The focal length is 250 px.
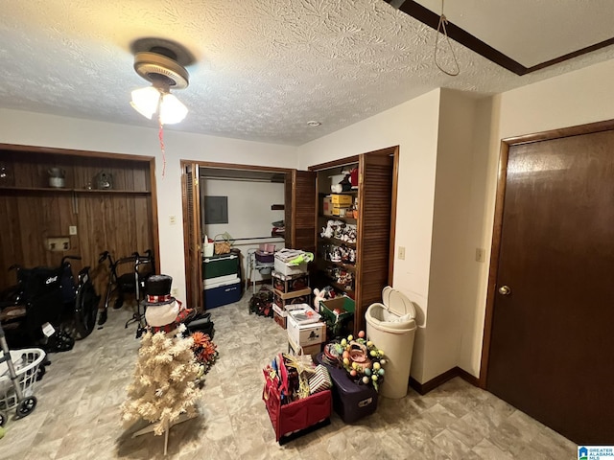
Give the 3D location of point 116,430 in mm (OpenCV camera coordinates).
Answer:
(-1273, 1343, 1646)

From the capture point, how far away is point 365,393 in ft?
5.68

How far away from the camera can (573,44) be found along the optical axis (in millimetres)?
1305

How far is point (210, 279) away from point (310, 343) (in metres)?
1.93

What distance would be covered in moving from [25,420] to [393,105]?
3.67 meters

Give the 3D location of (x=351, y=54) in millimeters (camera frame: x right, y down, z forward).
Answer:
(254, -1003, 1402)

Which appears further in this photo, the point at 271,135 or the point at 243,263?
the point at 243,263

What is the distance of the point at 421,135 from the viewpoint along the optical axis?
1958 millimetres

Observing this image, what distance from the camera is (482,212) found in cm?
206

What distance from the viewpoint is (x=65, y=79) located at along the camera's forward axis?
1.73 meters

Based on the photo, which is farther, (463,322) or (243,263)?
(243,263)

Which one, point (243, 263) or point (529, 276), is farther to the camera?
point (243, 263)

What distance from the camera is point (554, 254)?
1680 millimetres

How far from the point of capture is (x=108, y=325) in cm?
308

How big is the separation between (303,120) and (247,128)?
72cm

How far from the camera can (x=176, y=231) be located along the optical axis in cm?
318

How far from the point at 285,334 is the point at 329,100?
2.52 meters

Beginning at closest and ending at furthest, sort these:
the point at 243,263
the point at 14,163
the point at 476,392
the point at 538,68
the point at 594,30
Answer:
the point at 594,30, the point at 538,68, the point at 476,392, the point at 14,163, the point at 243,263

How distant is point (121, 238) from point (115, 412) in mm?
2486

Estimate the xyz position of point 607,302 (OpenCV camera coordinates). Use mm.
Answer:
(1809, 436, 1481)

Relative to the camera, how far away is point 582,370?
1.58 meters

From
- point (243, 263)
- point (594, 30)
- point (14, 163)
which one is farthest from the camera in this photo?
point (243, 263)

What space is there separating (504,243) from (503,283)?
31cm
